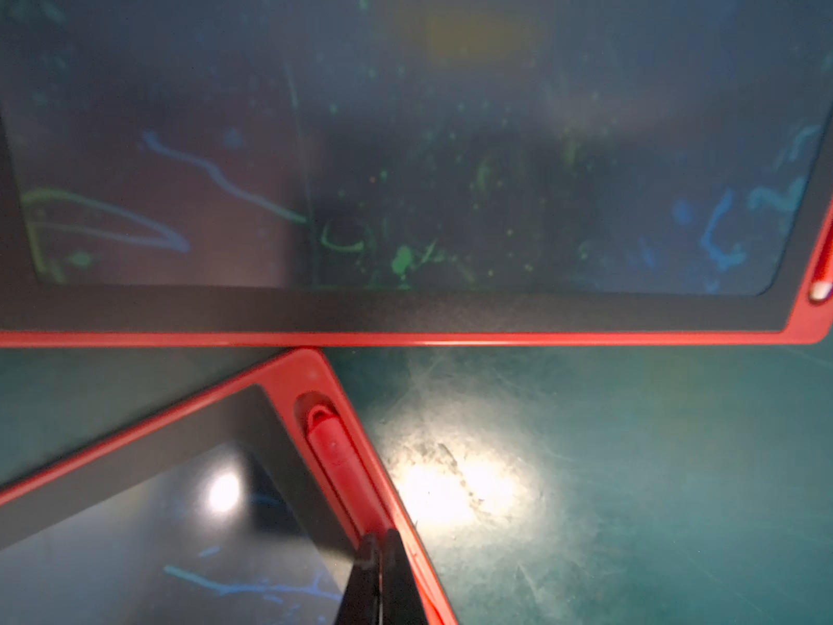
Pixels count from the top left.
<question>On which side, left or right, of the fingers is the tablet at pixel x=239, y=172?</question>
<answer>left</answer>
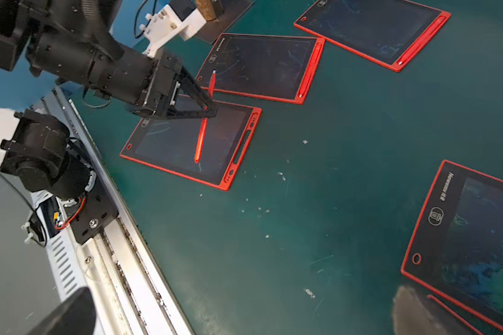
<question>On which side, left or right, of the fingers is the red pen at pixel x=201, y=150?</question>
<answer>left</answer>
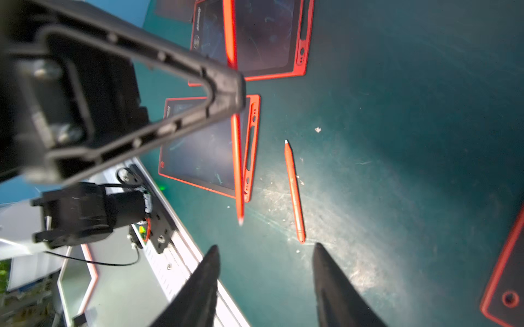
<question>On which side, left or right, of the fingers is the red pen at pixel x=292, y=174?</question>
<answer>right</answer>
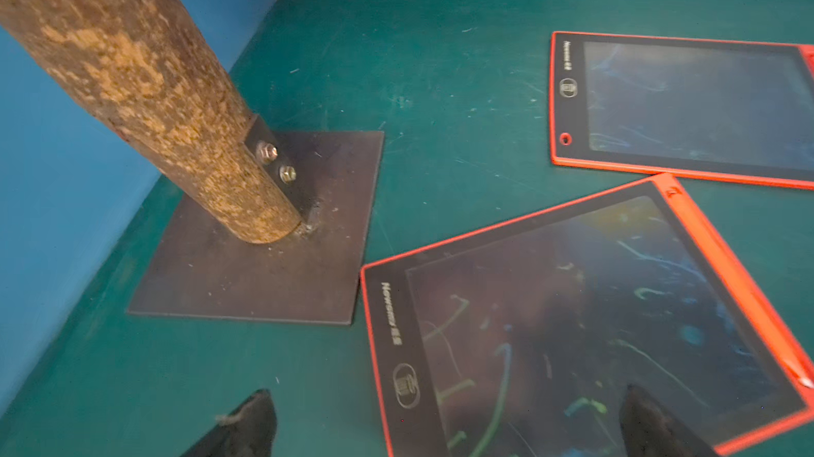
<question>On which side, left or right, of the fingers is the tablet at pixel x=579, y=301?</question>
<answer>right</answer>
